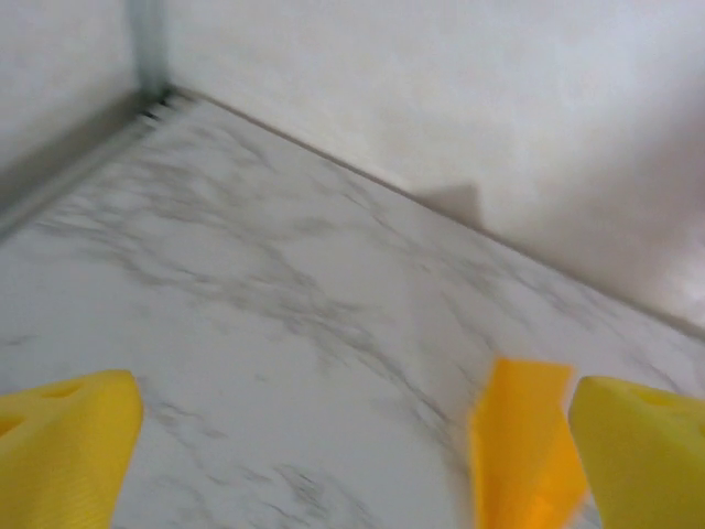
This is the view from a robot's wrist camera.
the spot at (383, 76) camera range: 43 centimeters
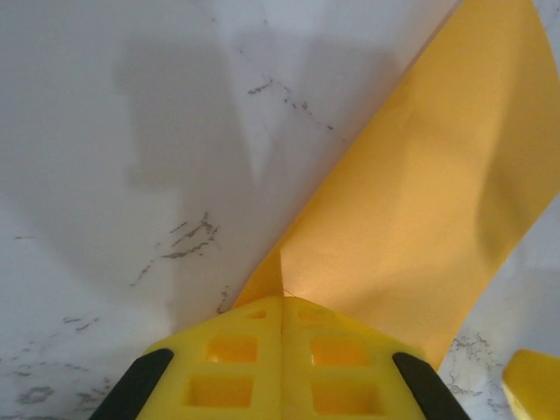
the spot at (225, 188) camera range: 8 centimeters
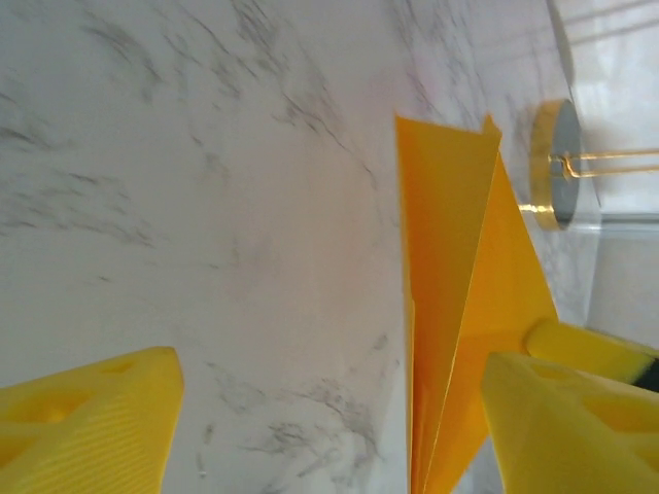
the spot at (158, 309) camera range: 14 centimeters
